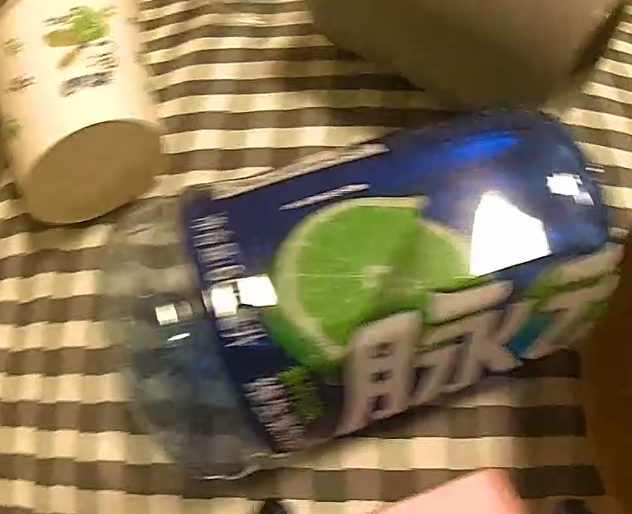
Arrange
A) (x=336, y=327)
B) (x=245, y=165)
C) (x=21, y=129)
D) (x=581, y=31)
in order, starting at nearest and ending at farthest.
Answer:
(x=336, y=327) → (x=581, y=31) → (x=21, y=129) → (x=245, y=165)

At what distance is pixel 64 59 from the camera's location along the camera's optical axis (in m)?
0.147

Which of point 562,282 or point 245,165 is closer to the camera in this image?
point 562,282

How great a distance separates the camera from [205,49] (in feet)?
0.712

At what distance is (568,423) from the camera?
0.135 metres

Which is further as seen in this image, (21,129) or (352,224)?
(21,129)

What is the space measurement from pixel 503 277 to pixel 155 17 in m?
0.230

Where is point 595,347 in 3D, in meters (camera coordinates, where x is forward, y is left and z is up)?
(0.137, -0.085, -0.025)

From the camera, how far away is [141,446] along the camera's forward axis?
14.7cm

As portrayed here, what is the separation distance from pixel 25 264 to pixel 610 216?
7.90 inches

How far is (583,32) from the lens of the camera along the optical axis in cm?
12.1

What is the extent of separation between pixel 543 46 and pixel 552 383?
0.103 m

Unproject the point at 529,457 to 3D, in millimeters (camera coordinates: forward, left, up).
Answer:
(132, -63, -58)

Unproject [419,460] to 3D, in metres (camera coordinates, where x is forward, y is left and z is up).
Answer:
(0.136, -0.029, -0.059)

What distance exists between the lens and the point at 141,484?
14.2cm

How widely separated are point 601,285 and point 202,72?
181mm

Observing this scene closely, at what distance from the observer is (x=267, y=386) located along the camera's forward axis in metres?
0.093

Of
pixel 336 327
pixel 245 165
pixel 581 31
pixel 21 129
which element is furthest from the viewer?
pixel 245 165

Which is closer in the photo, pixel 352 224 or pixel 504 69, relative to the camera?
pixel 352 224

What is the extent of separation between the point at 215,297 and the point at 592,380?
11.5 cm

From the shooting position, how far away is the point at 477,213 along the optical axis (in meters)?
0.097

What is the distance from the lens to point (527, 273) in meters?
0.095

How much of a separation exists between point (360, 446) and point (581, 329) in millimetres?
71
